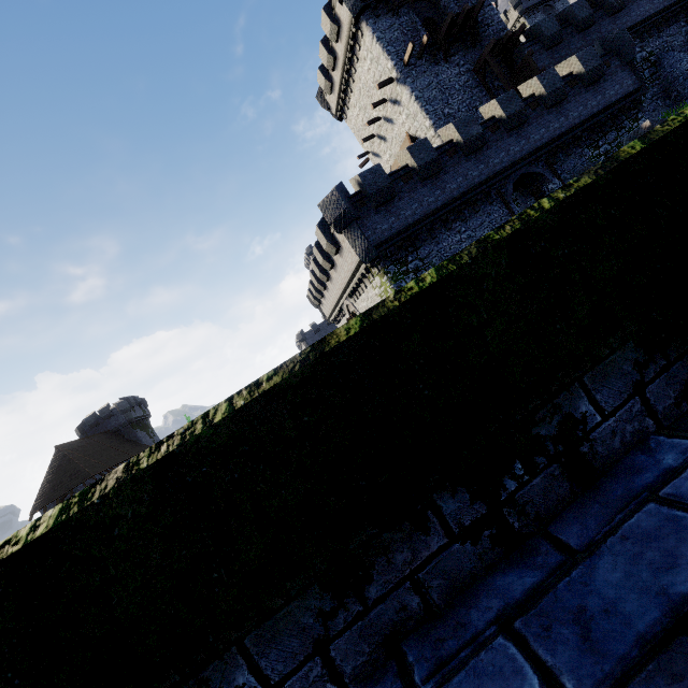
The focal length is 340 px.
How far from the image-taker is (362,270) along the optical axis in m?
19.2

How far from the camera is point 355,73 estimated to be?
1107 inches

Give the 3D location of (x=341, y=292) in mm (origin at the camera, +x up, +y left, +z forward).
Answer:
(3818, 201, 25719)

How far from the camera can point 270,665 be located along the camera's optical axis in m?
1.09

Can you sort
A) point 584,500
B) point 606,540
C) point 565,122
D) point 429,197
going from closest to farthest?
point 606,540
point 584,500
point 429,197
point 565,122

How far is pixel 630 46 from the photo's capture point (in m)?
20.2

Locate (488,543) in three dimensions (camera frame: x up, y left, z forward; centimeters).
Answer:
(-71, -51, 122)

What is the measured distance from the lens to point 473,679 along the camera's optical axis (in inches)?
36.4

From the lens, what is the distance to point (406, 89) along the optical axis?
24406mm

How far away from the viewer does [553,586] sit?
40.8 inches

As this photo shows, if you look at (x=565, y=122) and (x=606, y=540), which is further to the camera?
(x=565, y=122)

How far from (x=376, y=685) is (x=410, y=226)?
18.4 meters

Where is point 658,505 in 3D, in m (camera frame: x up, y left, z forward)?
(-0.50, -0.97, 1.06)

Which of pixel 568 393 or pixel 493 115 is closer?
pixel 568 393

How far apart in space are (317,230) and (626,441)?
20410 millimetres

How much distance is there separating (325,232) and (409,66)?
1497cm

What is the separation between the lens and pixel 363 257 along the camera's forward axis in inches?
693

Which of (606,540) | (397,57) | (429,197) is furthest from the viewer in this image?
(397,57)

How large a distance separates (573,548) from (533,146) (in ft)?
77.5

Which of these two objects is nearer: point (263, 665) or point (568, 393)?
point (263, 665)

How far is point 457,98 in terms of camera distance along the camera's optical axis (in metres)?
24.6

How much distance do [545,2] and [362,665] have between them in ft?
299

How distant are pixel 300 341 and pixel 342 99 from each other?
140ft
